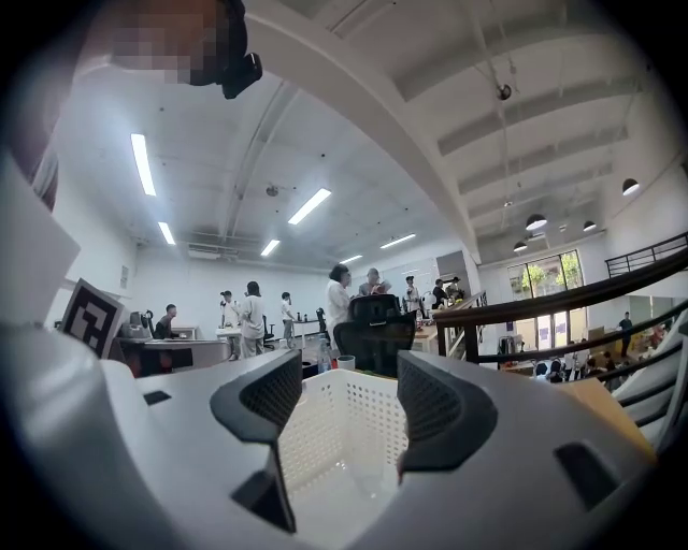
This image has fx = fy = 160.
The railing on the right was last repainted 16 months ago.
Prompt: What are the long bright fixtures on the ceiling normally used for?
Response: They are used to light up the room.

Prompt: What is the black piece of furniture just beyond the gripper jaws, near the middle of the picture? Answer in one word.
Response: Chair

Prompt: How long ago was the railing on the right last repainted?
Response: 16 months ago

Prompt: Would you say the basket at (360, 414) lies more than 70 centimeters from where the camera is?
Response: No

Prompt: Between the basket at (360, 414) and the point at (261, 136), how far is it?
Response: Best guess: 302 centimeters.

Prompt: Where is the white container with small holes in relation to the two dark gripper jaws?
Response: The white container is between the two dark gripper jaws.

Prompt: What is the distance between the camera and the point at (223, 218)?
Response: The camera is 334 centimeters from the point at (223, 218).

